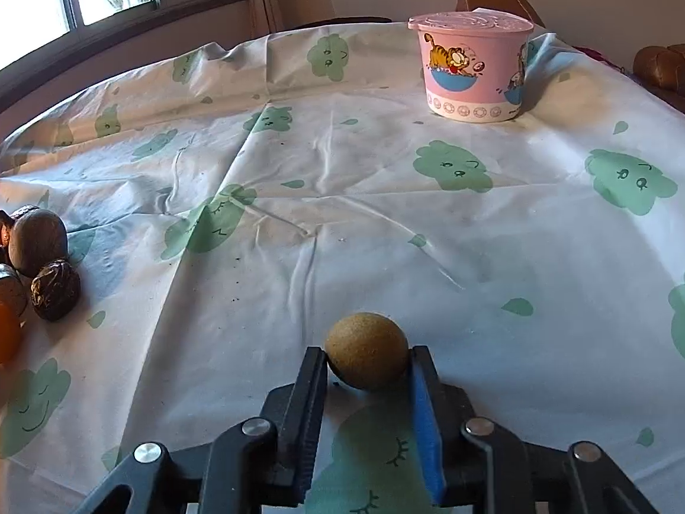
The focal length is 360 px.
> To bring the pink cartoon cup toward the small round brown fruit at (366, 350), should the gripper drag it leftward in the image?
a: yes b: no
a
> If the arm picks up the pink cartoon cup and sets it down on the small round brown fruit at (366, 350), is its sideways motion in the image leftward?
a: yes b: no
a
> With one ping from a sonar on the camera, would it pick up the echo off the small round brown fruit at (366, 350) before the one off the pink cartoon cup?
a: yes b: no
a
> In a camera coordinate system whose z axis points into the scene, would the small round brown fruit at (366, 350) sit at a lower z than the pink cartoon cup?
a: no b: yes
b
